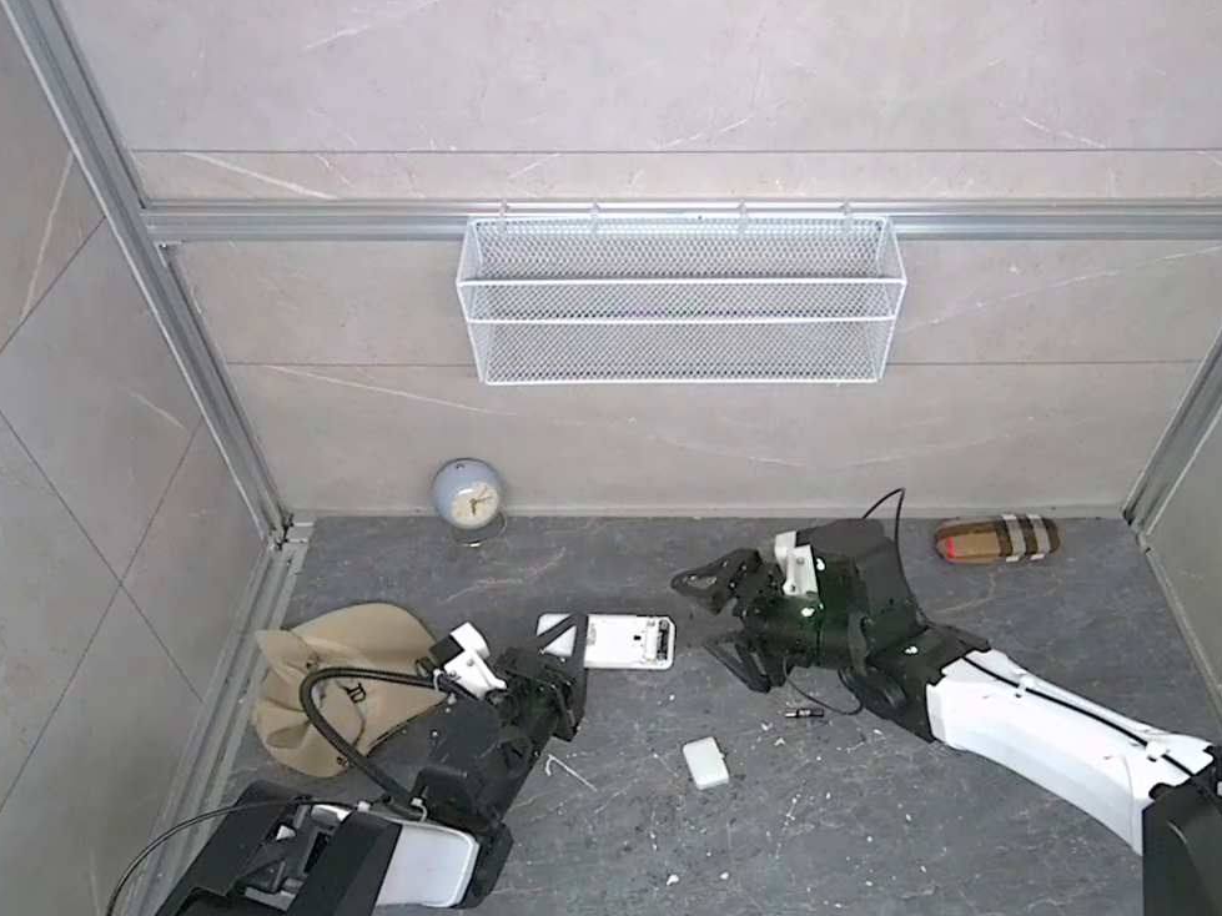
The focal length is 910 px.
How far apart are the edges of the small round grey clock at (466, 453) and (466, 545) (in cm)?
12.3
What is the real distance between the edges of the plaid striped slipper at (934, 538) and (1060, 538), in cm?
16.0
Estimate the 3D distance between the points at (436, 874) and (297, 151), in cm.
70.8
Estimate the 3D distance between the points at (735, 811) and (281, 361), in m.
0.745
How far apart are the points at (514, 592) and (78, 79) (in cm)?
66.0
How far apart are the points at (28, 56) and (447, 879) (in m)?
0.798
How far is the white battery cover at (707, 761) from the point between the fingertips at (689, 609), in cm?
21.3
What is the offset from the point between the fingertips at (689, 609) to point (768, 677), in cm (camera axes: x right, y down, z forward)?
6.9, 5.9, -5.1
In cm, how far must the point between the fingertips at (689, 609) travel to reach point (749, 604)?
11.1
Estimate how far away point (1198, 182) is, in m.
0.926
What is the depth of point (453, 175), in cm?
90.7
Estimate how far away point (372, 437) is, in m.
1.165
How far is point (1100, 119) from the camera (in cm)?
87.4
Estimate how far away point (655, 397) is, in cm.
112.5
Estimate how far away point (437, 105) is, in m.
0.860
